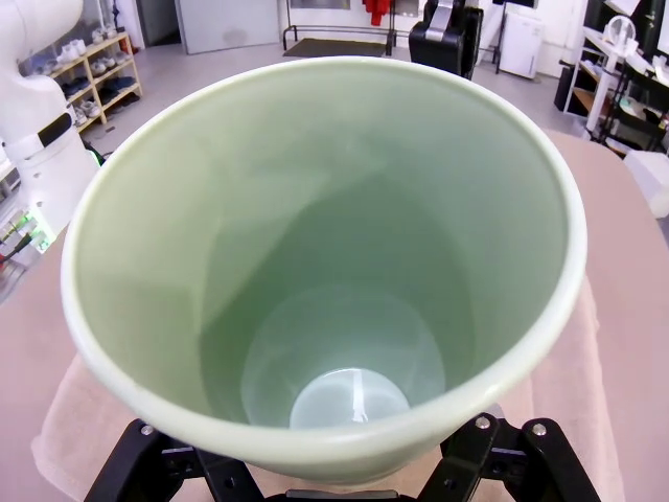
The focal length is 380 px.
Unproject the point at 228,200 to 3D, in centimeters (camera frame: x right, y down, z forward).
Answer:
(-3.6, -2.0, 11.9)

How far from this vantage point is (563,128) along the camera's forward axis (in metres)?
2.24

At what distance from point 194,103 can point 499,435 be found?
13.1 cm

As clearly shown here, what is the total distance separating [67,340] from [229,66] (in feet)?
11.08

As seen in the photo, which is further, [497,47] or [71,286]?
[497,47]

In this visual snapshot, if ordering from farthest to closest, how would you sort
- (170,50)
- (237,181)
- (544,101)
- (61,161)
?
(170,50), (544,101), (61,161), (237,181)

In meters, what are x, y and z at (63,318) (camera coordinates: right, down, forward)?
(-0.210, 0.044, 0.232)

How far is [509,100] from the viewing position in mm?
2494

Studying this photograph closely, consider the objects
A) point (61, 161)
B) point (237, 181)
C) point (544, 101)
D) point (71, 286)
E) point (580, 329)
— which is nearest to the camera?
point (71, 286)

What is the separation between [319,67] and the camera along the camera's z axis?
107mm

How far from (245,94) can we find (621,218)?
357 millimetres

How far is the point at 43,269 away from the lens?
0.27 meters

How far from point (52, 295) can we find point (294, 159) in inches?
10.22

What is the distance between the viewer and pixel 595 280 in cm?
24.5

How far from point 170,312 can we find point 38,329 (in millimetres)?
222

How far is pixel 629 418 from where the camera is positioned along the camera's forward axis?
17.1 cm

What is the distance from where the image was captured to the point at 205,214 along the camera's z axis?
0.378 feet

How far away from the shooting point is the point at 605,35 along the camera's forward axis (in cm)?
172.2

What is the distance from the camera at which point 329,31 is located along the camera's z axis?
3.30 m

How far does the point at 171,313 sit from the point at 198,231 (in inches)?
1.07

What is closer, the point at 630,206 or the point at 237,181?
the point at 237,181

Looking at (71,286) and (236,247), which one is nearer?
(71,286)

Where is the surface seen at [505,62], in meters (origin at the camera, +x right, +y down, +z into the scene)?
(1.493, -1.778, 2.864)
